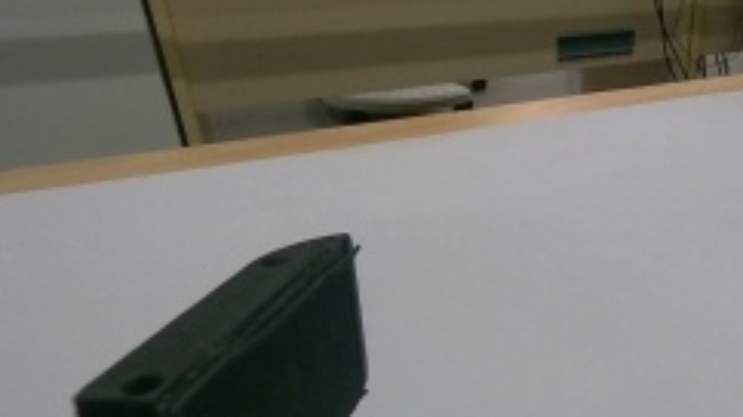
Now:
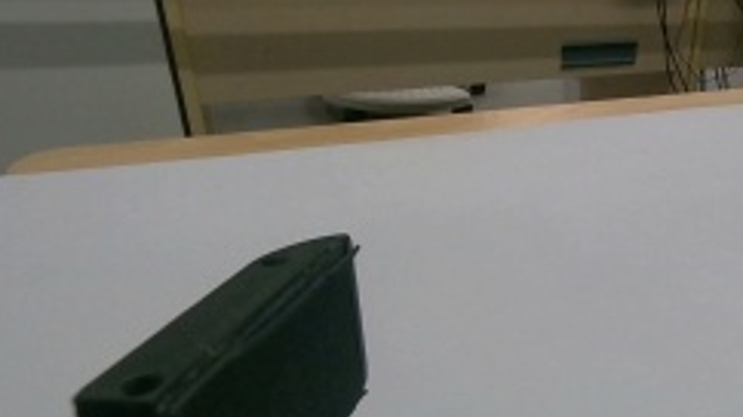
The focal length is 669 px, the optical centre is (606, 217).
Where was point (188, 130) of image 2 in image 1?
[185, 139]
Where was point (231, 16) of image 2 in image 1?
[222, 23]
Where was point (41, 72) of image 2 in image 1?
[34, 87]
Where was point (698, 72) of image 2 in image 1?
[697, 58]
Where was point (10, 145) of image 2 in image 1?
[9, 162]
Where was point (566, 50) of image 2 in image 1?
[562, 42]
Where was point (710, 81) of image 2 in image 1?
[711, 67]
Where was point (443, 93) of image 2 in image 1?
[443, 90]
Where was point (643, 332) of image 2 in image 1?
[596, 345]
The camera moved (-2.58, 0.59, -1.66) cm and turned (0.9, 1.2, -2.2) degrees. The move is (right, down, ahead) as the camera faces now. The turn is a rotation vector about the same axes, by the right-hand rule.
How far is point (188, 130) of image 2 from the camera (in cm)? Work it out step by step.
In image 1: (185, 139)
Lens distortion: small
With the camera's turn undone = (185, 139) rotated by (-0.9, -1.2, 2.2) degrees = (169, 132)
Shift in x = 169 - 188 = -19 px
Pixels from centre = 169 - 606 = -437 px
Depth = (focal length × move right - pixels from centre × move ahead) / shift = (669 × (-2.58) - (-437) × (-1.66)) / (-19) = (-1726.02 - 725.42) / (-19) = -2451.44 / (-19) = 129.0 cm
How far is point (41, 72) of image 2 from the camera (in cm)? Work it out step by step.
In image 1: (34, 87)
Lens distortion: small
With the camera's turn undone = (34, 87) rotated by (-0.9, -1.2, 2.2) degrees = (17, 73)
Shift in x = 17 - 41 = -24 px
Pixels from centre = 17 - 606 = -589 px
Depth = (focal length × move right - pixels from centre × move ahead) / shift = (669 × (-2.58) - (-589) × (-1.66)) / (-24) = (-1726.02 - 977.74) / (-24) = -2703.76 / (-24) = 112.7 cm
